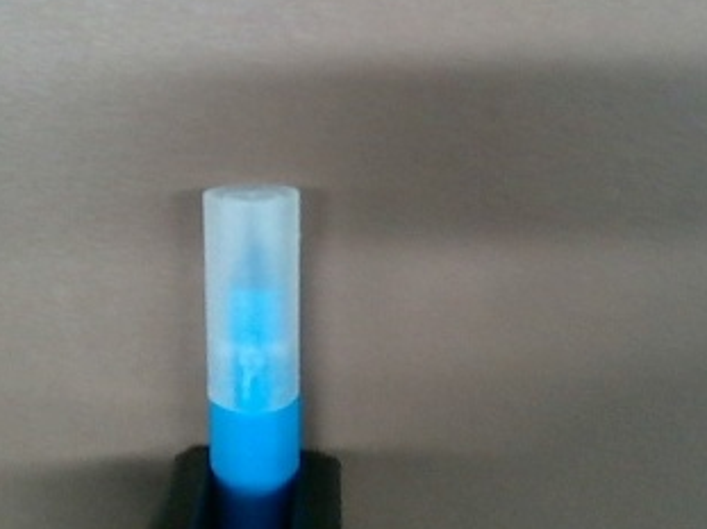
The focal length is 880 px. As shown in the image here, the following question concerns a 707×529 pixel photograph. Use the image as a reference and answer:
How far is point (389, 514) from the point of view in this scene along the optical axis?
0.549 ft

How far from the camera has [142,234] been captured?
151mm

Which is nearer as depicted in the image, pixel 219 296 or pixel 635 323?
pixel 219 296

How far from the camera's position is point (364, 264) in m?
0.154

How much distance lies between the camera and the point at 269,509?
143 mm

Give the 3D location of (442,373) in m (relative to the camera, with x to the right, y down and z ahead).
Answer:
(0.016, 0.019, 0.160)

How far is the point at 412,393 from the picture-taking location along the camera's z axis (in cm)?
16.1

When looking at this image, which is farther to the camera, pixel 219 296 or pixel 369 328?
pixel 369 328

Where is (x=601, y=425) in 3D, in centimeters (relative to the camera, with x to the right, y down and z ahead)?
(4.5, 2.9, 16.3)

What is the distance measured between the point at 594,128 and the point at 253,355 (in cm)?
6.8

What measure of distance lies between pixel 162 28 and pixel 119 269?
42 millimetres

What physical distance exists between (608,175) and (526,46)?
0.026 metres

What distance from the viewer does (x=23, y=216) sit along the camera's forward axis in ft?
0.491

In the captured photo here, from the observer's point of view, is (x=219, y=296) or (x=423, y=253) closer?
(x=219, y=296)

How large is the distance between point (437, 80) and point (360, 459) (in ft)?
0.229

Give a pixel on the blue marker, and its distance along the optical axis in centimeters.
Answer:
[253, 434], 13.9 centimeters

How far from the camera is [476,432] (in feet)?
0.536

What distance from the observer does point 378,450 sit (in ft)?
0.537
